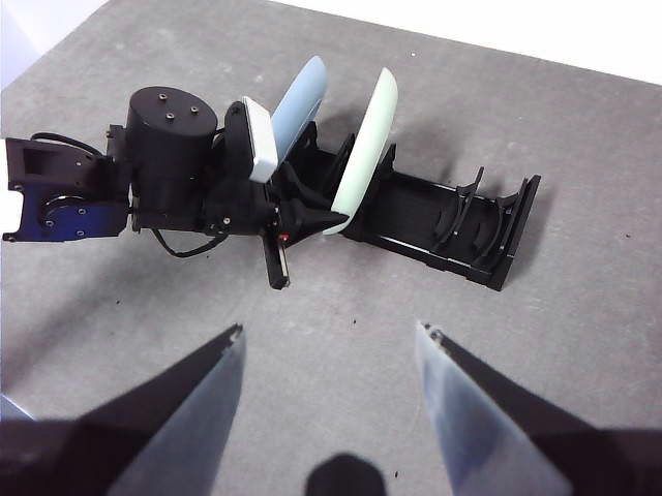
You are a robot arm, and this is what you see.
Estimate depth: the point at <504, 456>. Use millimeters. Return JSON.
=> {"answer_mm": 84}
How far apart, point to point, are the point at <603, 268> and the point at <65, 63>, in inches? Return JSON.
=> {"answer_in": 37.0}
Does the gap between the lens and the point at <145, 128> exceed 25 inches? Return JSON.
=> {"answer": false}
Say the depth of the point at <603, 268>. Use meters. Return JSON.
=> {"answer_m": 0.553}
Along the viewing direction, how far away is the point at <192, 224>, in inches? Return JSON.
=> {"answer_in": 15.8}
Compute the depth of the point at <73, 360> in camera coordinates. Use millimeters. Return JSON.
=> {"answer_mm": 556}
